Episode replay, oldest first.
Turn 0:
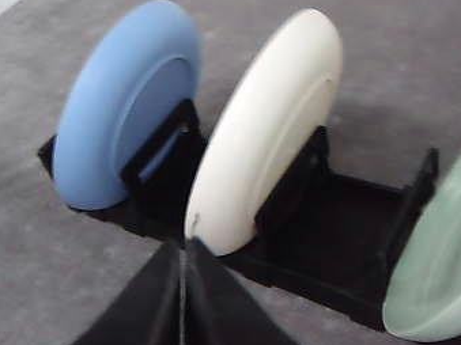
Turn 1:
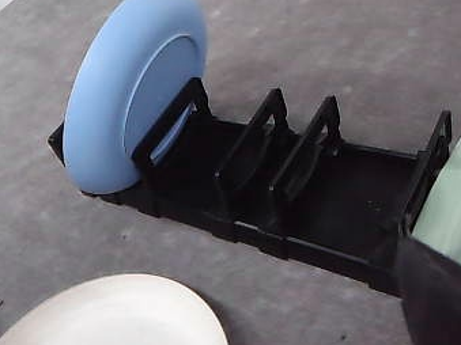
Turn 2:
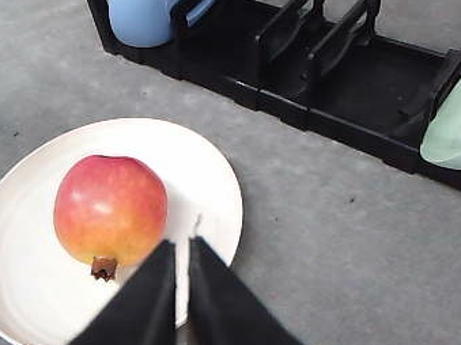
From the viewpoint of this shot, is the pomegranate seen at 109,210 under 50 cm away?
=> Yep.
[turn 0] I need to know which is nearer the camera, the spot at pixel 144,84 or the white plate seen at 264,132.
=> white plate seen at 264,132
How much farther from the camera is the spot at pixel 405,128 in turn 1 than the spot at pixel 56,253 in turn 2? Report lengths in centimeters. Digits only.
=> 9.7
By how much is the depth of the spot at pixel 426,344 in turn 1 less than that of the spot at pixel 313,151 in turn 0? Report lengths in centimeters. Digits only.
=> 38.9
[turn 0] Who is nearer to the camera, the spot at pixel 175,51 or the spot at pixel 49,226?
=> spot at pixel 175,51
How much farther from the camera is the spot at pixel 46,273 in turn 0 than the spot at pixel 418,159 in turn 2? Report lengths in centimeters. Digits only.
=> 10.1
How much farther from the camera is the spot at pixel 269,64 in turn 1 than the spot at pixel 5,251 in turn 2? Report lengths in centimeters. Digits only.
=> 22.0
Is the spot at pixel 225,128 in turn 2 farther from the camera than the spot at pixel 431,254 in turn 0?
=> Yep.
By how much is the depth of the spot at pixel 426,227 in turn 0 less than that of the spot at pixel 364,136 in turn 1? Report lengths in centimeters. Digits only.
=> 9.5
